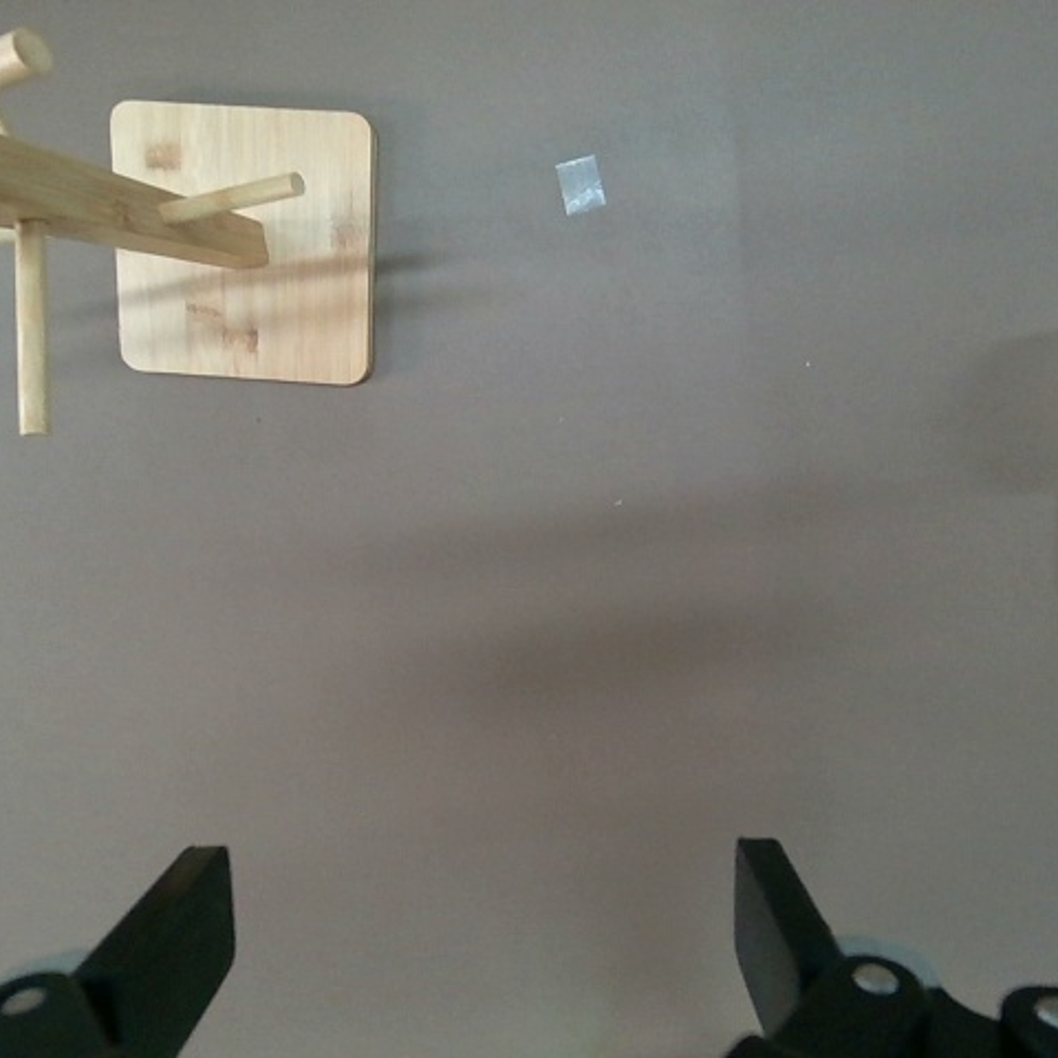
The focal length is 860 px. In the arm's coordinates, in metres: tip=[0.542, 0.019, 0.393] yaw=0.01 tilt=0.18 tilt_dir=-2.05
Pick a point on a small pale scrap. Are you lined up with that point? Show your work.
Small pale scrap: pixel (580, 186)
Where the gripper would land: (578, 485)
Gap right in the image ≈ 0.003 m
Gap up in the image ≈ 0.180 m
Image right, in the arm's axes = (cos(yaw), sin(yaw)) = (cos(0.01), sin(0.01)) = (1.000, 0.010)
Image up, in the arm's axes = (-sin(yaw), cos(yaw)) = (-0.010, 1.000)
Move = gap right * image right + gap up * image up = 0.003 * (1.000, 0.010) + 0.180 * (-0.010, 1.000) = (0.001, 0.180) m
Goal = tip + move = (0.542, 0.019) + (0.001, 0.180) = (0.543, 0.199) m
Length of the move = sqrt(0.001^2 + 0.180^2) = 0.180 m
Lined up (within 0.02 m)? 0.180 >= 0.02, so no
